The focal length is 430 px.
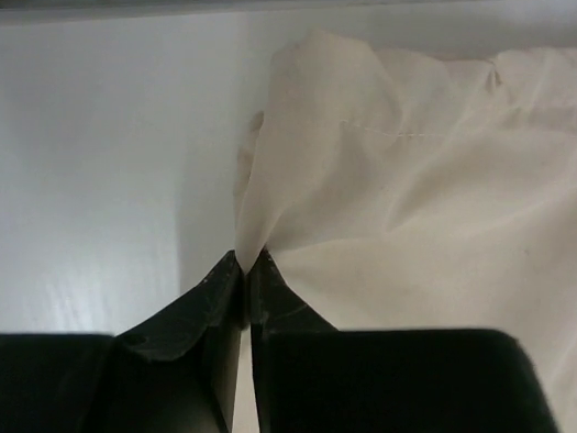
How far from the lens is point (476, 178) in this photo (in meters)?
0.196

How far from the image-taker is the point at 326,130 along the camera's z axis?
171 millimetres

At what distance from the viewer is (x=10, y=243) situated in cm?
17.9

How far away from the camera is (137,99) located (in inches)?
6.66

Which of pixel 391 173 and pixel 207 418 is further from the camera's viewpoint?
pixel 391 173

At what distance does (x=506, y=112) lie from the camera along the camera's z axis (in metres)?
0.193

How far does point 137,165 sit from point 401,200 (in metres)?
0.113

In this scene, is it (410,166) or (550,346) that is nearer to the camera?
(410,166)

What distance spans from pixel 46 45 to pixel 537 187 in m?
0.221

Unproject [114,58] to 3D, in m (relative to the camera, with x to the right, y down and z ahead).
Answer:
(-0.067, -0.061, 0.163)

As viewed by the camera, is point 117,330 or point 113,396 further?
point 117,330

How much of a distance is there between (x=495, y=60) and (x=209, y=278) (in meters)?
0.154

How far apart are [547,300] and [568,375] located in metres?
0.057

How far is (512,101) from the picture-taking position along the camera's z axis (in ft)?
0.629

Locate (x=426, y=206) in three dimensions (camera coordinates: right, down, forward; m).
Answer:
(0.061, -0.005, 0.192)

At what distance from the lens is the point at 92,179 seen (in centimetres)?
17.7

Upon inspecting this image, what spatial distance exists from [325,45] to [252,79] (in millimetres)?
32

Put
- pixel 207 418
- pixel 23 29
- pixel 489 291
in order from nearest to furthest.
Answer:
pixel 207 418
pixel 23 29
pixel 489 291

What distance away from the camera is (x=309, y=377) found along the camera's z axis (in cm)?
3.2

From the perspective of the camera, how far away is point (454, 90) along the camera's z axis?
181 mm

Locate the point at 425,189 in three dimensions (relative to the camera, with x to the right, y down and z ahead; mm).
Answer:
(60, -12, 190)

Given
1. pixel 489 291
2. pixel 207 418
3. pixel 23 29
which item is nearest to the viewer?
pixel 207 418

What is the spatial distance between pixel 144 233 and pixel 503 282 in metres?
0.181
